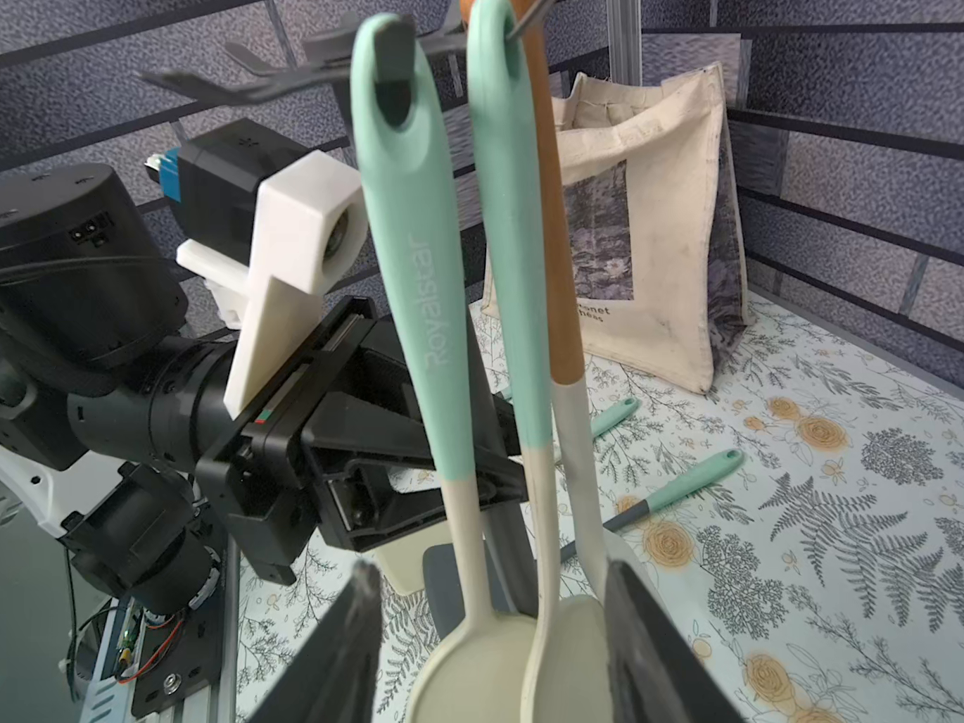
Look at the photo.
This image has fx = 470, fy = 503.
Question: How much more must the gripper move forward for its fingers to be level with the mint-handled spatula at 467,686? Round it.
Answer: Roughly 6 centimeters.

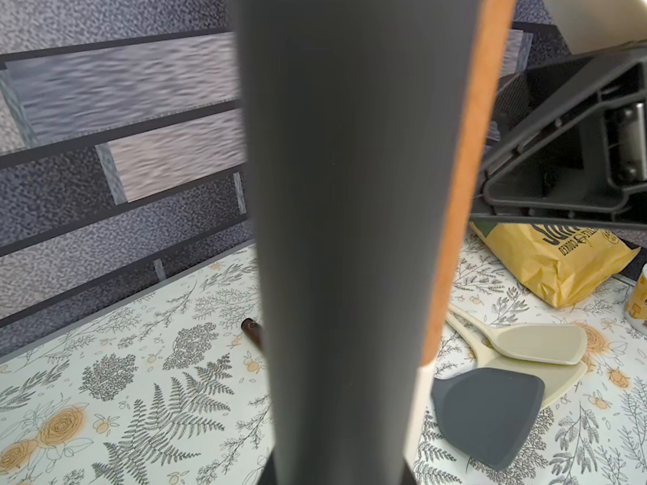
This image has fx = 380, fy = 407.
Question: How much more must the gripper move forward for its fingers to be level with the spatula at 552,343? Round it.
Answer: Roughly 27 centimeters.

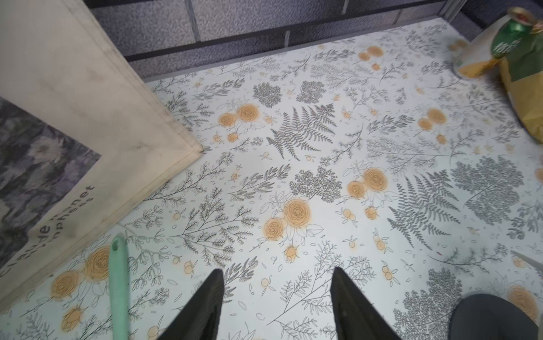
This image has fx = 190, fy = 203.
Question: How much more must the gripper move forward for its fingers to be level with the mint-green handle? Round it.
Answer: Roughly 8 centimeters.

